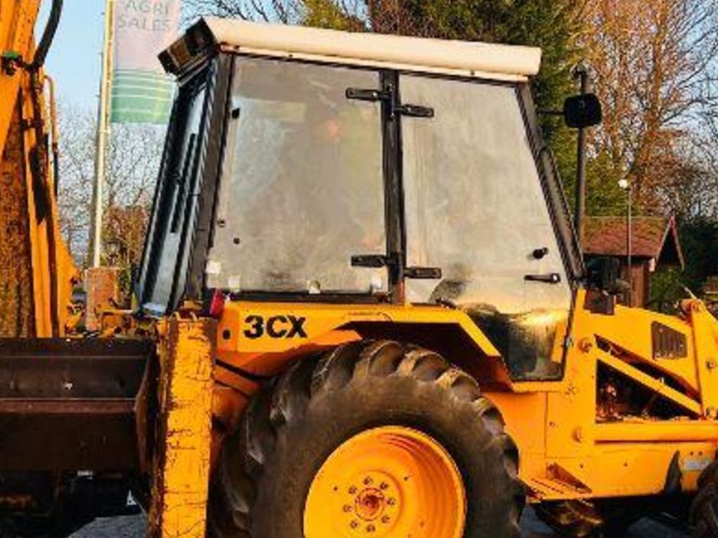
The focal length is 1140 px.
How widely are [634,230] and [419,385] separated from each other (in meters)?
19.1

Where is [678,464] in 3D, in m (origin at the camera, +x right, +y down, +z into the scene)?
(1.50, 0.92, 5.33)

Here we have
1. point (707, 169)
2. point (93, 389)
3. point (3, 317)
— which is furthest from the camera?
point (707, 169)

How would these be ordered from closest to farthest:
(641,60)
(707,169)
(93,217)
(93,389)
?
(93,389) → (93,217) → (641,60) → (707,169)

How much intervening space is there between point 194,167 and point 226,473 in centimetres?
131

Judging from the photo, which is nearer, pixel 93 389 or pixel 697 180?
pixel 93 389

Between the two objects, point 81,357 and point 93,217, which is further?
point 93,217

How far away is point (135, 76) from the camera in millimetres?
13234

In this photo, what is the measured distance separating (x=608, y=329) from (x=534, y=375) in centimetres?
62

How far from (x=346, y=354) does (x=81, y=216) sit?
24.2 metres

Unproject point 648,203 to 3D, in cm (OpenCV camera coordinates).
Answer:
(840, -191, 3257)

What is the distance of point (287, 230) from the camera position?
15.1 ft

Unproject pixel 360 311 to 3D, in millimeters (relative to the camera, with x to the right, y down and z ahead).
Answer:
(9, 166, 4465)

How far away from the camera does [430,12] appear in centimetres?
1633

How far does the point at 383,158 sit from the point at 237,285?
82 centimetres

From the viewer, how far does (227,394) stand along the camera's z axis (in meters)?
4.54

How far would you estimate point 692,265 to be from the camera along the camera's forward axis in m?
32.7

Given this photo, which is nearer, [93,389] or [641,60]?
[93,389]

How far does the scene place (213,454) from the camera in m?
4.40

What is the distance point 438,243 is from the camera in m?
4.76

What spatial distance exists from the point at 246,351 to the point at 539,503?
6.64 feet

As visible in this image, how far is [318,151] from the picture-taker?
4.68 m

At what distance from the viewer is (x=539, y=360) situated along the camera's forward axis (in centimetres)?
484
